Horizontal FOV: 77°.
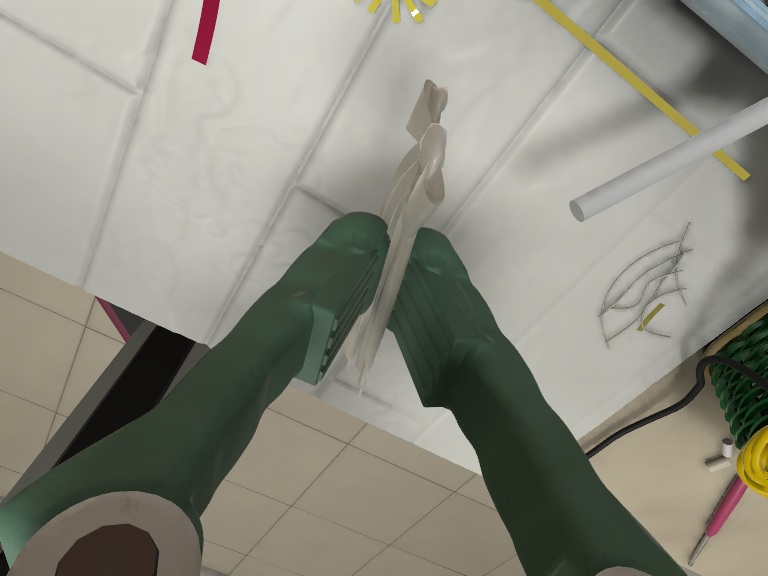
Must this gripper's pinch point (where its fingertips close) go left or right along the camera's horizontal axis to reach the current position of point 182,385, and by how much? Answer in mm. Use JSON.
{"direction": "left", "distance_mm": 30}

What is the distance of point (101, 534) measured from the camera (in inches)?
2.03

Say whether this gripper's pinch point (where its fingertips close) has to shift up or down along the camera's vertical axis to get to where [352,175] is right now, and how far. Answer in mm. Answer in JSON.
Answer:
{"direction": "up", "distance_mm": 48}

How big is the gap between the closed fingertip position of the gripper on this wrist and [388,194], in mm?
20

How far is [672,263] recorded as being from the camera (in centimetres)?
25.4

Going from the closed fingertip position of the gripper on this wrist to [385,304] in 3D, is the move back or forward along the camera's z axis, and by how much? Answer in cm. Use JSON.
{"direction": "back", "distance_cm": 2.5}

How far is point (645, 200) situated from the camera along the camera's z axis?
0.236m

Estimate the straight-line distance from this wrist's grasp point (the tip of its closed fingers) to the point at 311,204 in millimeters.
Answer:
124

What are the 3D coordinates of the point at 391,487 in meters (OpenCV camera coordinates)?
(0.025, 0.656, 1.598)

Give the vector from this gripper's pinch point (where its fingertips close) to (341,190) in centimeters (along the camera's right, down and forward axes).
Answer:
(-2.1, -4.2, 10.6)

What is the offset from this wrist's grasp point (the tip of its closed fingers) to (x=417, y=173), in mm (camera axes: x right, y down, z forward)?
(7, -18, -29)

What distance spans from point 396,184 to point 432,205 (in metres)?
0.041

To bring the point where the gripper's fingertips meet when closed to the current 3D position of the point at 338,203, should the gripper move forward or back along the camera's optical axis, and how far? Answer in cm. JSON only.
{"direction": "forward", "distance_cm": 11.0}

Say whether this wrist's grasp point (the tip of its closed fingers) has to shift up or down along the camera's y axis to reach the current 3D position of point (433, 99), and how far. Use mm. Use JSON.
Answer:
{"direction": "up", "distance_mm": 35}

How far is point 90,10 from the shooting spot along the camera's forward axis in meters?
0.204

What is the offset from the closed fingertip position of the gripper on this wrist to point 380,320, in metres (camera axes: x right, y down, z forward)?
(-0.001, 0.014, -0.023)

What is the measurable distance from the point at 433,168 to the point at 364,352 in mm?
63

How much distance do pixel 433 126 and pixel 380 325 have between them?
0.149 feet

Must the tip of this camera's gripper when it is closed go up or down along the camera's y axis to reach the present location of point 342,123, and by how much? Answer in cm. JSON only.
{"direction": "up", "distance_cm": 6.9}

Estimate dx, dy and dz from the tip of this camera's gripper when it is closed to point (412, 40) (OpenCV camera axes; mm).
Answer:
(12, -97, 68)
